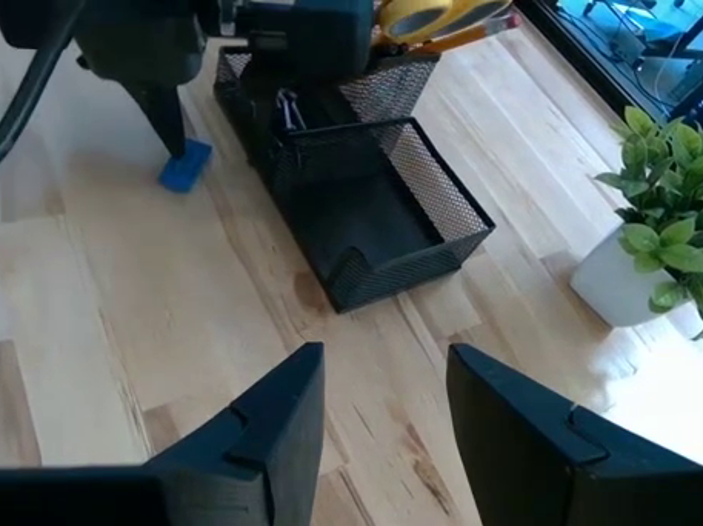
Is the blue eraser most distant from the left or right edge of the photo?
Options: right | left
right
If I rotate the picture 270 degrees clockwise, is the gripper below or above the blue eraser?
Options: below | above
above
